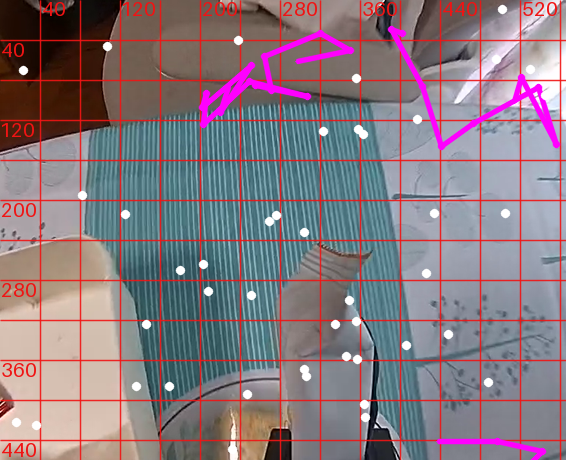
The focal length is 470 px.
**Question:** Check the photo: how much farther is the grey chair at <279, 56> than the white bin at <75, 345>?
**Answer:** 7.7 centimeters.

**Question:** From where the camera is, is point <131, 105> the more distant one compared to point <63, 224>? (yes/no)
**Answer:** Yes.

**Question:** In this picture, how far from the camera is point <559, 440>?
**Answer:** 30.5 centimeters.

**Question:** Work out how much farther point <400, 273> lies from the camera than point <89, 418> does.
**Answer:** 5.5 centimeters.

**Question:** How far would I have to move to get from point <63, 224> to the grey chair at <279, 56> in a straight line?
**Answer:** 21.9 centimeters.

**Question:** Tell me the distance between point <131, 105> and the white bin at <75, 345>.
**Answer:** 39.5 centimeters.

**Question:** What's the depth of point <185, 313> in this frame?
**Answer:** 31.8 centimeters.

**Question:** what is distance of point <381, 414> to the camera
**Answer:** 30.4 centimeters.

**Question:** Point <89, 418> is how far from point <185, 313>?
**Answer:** 10.1 centimeters.

